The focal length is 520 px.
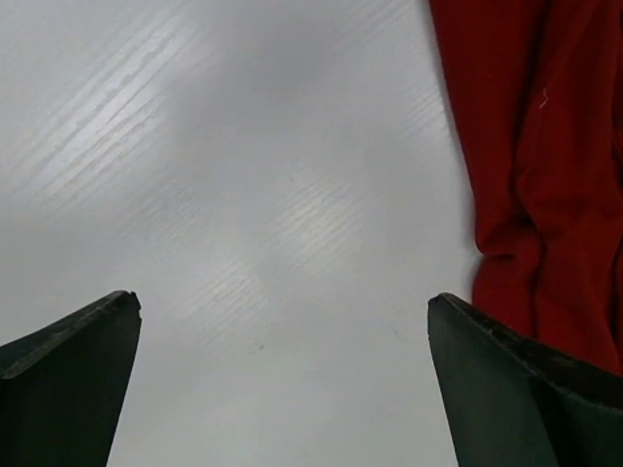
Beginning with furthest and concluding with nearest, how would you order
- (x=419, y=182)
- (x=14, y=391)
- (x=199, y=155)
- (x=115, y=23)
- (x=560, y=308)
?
(x=560, y=308), (x=419, y=182), (x=199, y=155), (x=115, y=23), (x=14, y=391)

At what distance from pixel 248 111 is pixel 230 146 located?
0.065 feet

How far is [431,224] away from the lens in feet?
0.97

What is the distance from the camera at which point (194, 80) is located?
0.25 m

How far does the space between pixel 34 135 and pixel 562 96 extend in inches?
10.39

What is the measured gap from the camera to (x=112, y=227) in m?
0.27

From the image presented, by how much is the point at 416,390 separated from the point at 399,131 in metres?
0.17

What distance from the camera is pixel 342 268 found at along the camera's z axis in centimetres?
29.8

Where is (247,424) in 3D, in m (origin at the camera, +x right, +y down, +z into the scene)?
(-0.040, 0.121, 0.327)

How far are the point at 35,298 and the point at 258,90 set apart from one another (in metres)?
0.16

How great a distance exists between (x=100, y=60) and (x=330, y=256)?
0.15 m

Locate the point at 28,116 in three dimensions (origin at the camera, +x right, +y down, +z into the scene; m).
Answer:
(-0.135, -0.056, 0.246)

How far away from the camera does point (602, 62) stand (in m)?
0.26

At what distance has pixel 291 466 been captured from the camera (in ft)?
1.13

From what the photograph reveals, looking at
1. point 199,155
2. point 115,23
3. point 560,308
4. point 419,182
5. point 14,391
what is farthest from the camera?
point 560,308

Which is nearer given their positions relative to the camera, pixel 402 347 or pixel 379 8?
pixel 379 8

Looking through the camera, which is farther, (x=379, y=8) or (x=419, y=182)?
(x=419, y=182)

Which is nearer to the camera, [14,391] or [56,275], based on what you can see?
[14,391]

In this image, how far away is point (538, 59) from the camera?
0.857 feet

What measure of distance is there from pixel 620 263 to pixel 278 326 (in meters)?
0.21

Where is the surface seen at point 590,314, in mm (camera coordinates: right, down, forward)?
(168, 49, 315)

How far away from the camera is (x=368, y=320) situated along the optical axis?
313mm

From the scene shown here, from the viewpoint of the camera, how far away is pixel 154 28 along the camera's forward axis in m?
0.24
